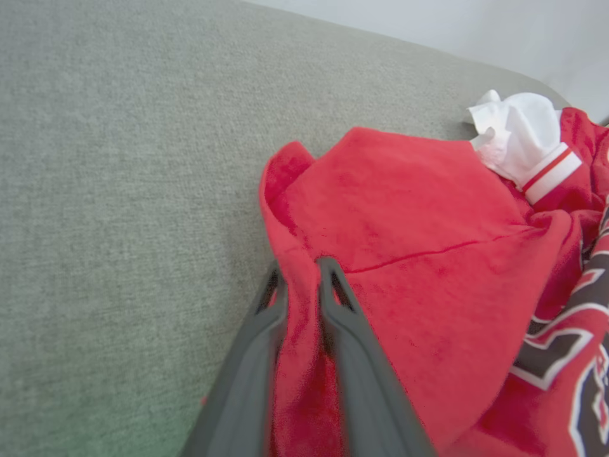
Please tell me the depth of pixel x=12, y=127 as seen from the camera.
Around 117mm
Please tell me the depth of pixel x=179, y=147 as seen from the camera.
Around 141mm
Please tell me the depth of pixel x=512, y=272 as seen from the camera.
Around 134mm
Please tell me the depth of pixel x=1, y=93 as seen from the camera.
Around 124mm
